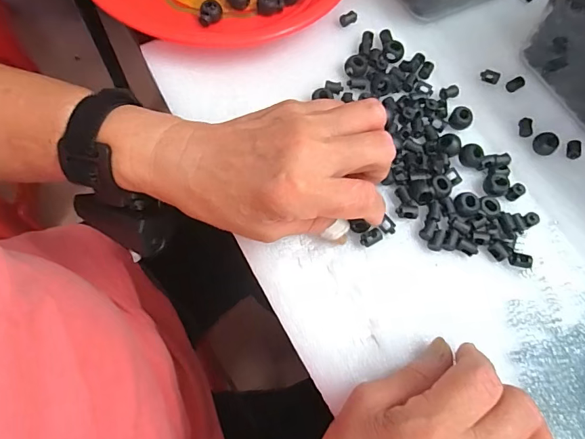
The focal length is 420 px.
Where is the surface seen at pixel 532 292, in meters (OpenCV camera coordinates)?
(0.161, 0.049, 0.282)

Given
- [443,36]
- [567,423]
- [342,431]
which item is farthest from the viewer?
[443,36]

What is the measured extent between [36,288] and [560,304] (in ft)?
1.109

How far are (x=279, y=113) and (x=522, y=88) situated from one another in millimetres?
229

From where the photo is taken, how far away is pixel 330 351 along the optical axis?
26.2cm

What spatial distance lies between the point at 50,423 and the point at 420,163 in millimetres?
278

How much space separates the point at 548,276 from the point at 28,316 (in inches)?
12.95

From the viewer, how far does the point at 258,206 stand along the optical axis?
0.731 feet

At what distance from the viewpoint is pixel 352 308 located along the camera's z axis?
0.903ft

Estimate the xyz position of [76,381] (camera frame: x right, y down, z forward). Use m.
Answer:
(-0.127, 0.096, 0.247)

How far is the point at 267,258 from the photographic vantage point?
281 millimetres

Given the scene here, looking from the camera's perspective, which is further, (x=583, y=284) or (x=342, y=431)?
(x=583, y=284)

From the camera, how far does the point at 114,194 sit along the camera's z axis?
0.269 metres

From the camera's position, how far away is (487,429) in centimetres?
19.7

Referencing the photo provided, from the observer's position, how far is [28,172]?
273mm

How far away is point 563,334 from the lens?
0.271 m

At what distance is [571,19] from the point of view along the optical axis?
30.9 cm

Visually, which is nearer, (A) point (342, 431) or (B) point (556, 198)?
(A) point (342, 431)

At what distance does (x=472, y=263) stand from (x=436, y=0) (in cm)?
22.4

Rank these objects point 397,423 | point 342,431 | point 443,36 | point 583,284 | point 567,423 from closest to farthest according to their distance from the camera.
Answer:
point 397,423 → point 342,431 → point 567,423 → point 583,284 → point 443,36

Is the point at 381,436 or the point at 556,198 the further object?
the point at 556,198

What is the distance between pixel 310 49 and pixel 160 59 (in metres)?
0.122

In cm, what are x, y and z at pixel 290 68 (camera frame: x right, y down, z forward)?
(-0.1, -12.3, 34.1)
